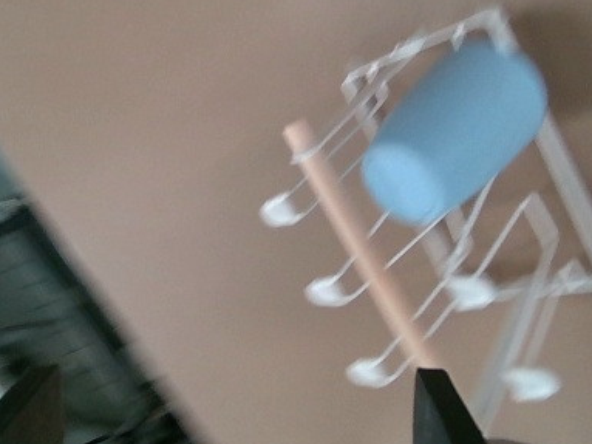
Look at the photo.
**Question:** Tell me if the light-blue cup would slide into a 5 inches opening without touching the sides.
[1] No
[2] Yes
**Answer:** 2

